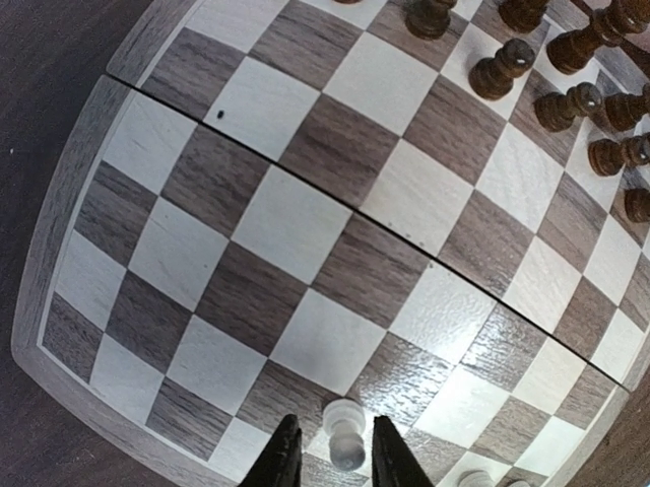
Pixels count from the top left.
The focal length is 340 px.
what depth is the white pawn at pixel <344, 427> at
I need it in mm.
116mm
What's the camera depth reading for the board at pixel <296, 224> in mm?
110mm
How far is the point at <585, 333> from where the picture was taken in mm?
117mm
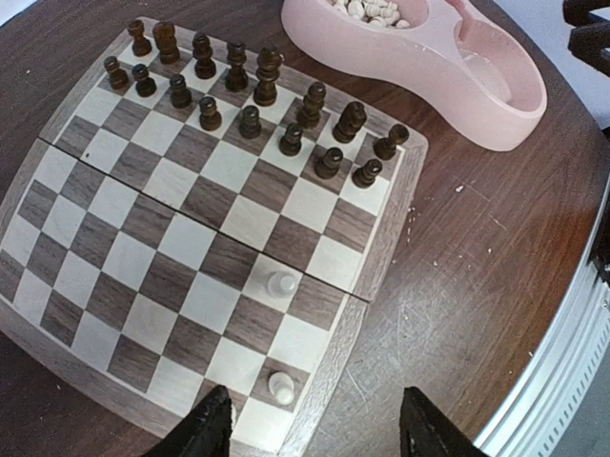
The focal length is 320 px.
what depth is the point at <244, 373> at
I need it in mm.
186mm
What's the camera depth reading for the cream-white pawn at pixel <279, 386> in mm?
180mm
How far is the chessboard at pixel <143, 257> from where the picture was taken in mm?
186mm
